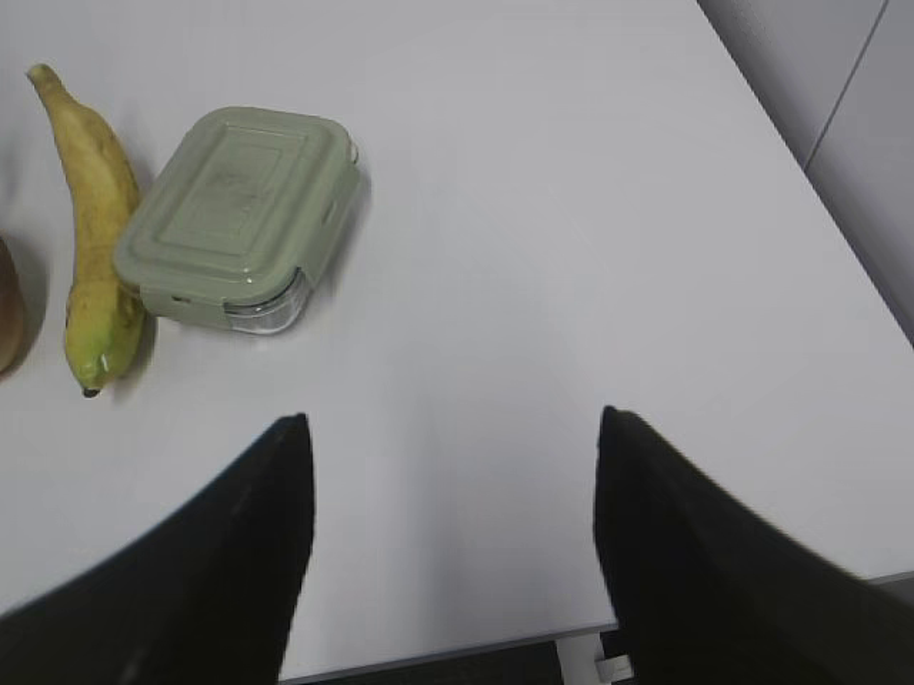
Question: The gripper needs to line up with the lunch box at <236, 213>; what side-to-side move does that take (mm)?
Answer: Something like 111 mm to the left.

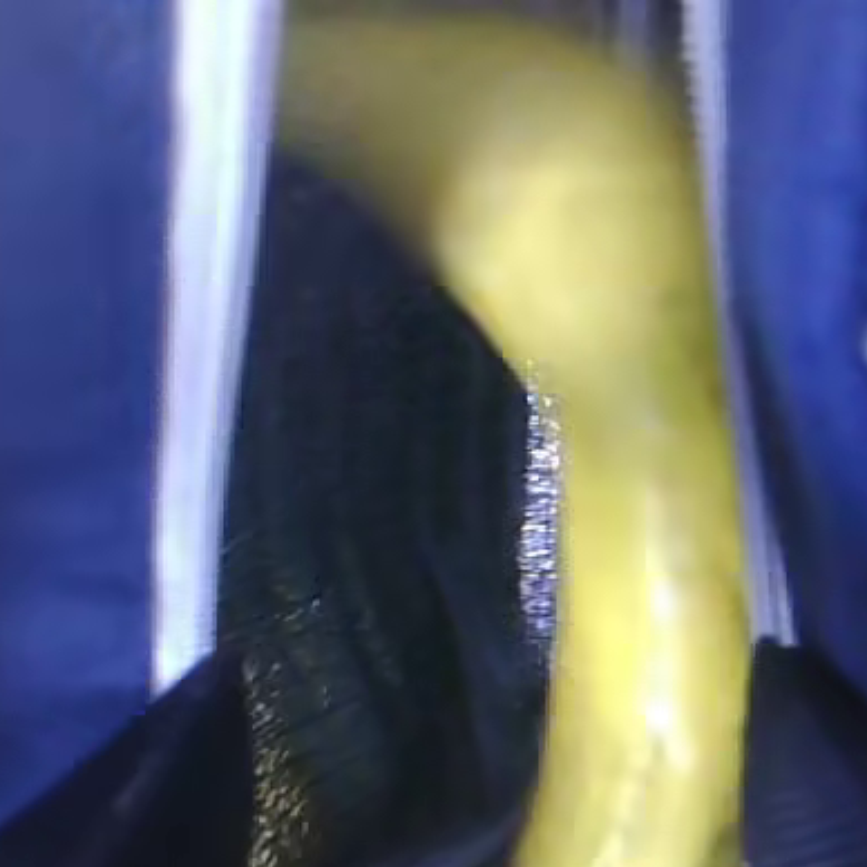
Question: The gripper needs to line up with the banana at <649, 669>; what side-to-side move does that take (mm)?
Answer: Something like 17 mm to the right.

